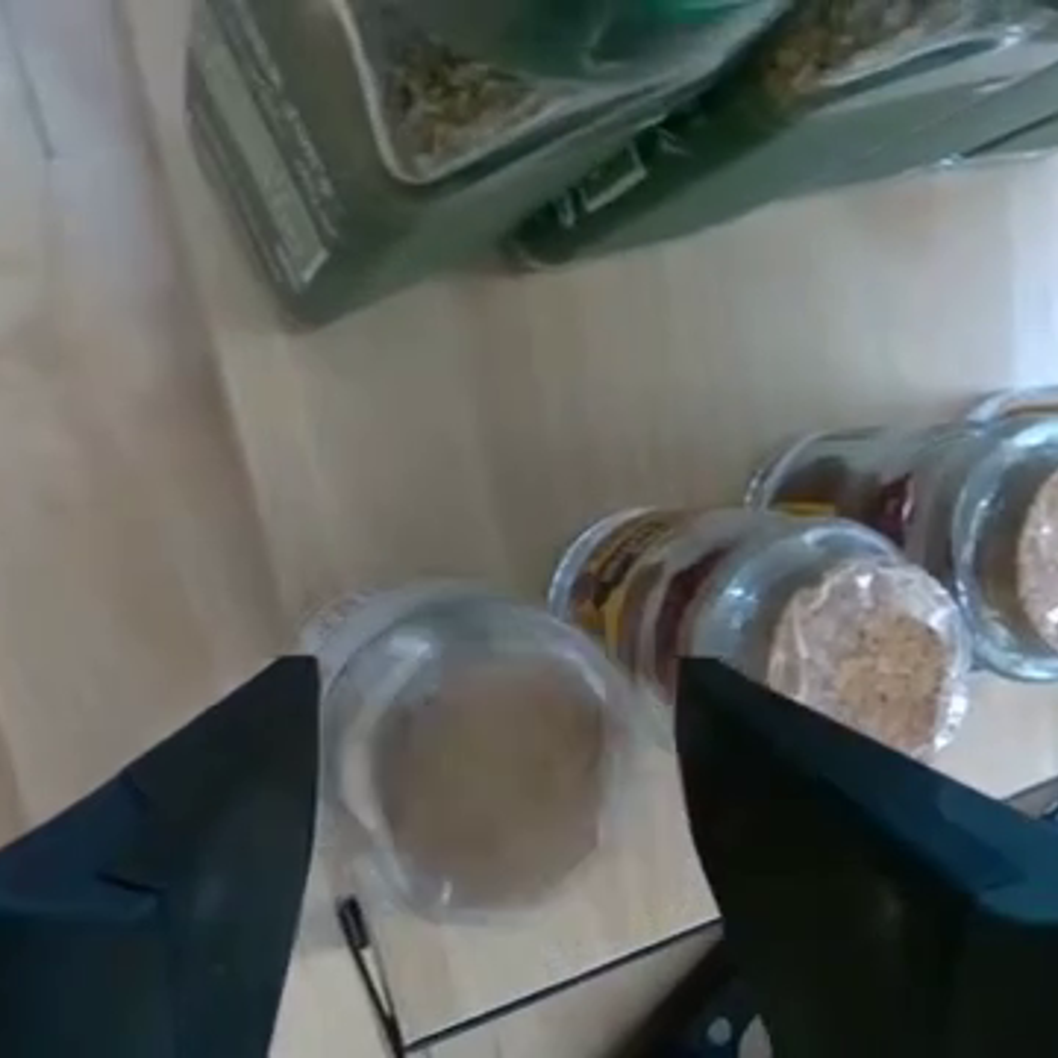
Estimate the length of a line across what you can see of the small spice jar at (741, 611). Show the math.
Actual size ≈ 6.6 cm
Edges: (553, 576), (969, 655)
Apparent size = √((969 - 553)² + (655 - 576)²) = 423 px
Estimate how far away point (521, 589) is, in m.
0.17
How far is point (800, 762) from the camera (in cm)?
7.7
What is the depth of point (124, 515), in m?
0.20
